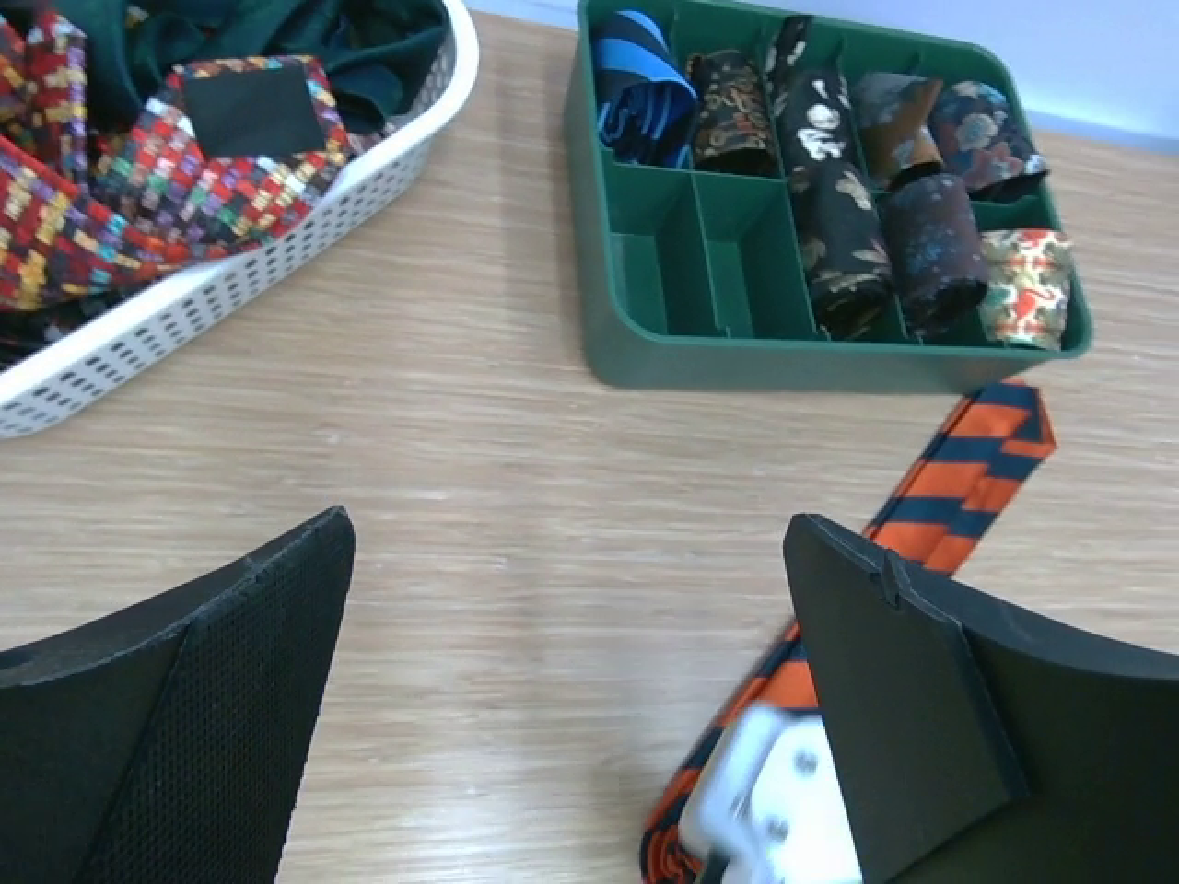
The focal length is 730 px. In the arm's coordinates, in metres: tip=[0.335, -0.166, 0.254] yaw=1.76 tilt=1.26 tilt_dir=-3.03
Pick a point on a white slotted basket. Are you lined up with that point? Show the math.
White slotted basket: pixel (46, 387)
Going straight down, the gripper lands at: (461, 650)
Offset right in the image ≈ -0.184 m
Offset up in the image ≈ 0.096 m
Image right, in the arm's axes = (cos(yaw), sin(yaw)) = (cos(1.76), sin(1.76)) = (-0.188, 0.982)
Image up, in the arm's axes = (-sin(yaw), cos(yaw)) = (-0.982, -0.188)
Move = offset right * image right + offset up * image up = -0.184 * (-0.188, 0.982) + 0.096 * (-0.982, -0.188) = (-0.060, -0.199) m
Goal = tip + move = (0.335, -0.166) + (-0.060, -0.199) = (0.275, -0.365) m
Distance to move = sqrt((-0.060)^2 + (-0.199)^2) = 0.208 m
Lined up (within 0.02 m)? 0.208 >= 0.02, so no
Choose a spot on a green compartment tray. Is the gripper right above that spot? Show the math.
Green compartment tray: pixel (689, 262)
Going straight down, the gripper lands at: (461, 650)
Offset right in the image ≈ 0.111 m
Offset up in the image ≈ 0.214 m
Image right, in the arm's axes = (cos(yaw), sin(yaw)) = (cos(1.76), sin(1.76)) = (-0.188, 0.982)
Image up, in the arm's axes = (-sin(yaw), cos(yaw)) = (-0.982, -0.188)
Move = offset right * image right + offset up * image up = 0.111 * (-0.188, 0.982) + 0.214 * (-0.982, -0.188) = (-0.231, 0.069) m
Goal = tip + move = (0.335, -0.166) + (-0.231, 0.069) = (0.104, -0.097) m
Distance to move = sqrt((-0.231)^2 + 0.069^2) = 0.241 m
Lined up (within 0.02 m)? 0.241 >= 0.02, so no
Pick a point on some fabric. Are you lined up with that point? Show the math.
Fabric: pixel (645, 96)
Going straight down, the gripper lands at: (461, 650)
Offset right in the image ≈ 0.081 m
Offset up in the image ≈ 0.310 m
Image right, in the arm's axes = (cos(yaw), sin(yaw)) = (cos(1.76), sin(1.76)) = (-0.188, 0.982)
Image up, in the arm's axes = (-sin(yaw), cos(yaw)) = (-0.982, -0.188)
Move = offset right * image right + offset up * image up = 0.081 * (-0.188, 0.982) + 0.310 * (-0.982, -0.188) = (-0.320, 0.021) m
Goal = tip + move = (0.335, -0.166) + (-0.320, 0.021) = (0.015, -0.145) m
Distance to move = sqrt((-0.320)^2 + 0.021^2) = 0.321 m
Lined up (within 0.02 m)? 0.321 >= 0.02, so no
